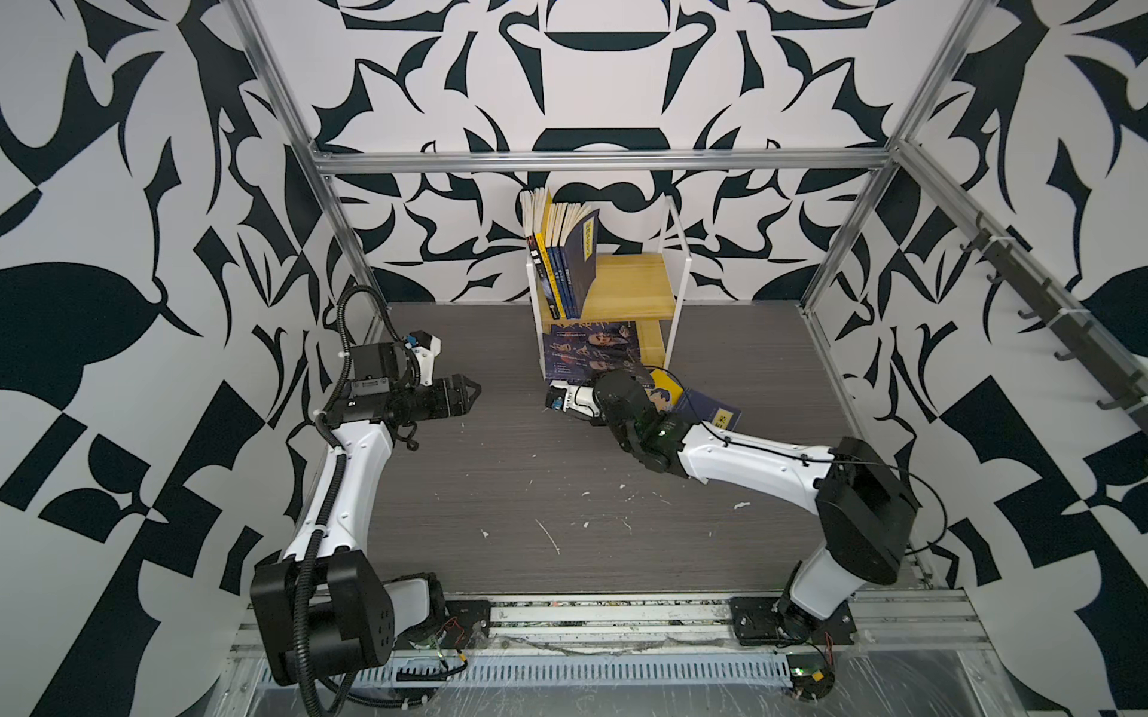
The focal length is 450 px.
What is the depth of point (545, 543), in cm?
85.0
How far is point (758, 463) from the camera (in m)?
0.526
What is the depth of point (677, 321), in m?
0.941
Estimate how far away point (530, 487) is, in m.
0.915
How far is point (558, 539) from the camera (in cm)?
84.5
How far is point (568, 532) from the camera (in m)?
0.856
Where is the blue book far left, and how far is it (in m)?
(563, 228), 0.820 m
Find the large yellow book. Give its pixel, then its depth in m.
(542, 236), 0.785 m
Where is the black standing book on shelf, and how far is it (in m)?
(530, 220), 0.792 m
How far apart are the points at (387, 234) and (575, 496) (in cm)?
76.8
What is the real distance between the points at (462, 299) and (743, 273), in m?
0.779
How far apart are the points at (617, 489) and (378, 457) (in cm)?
50.9
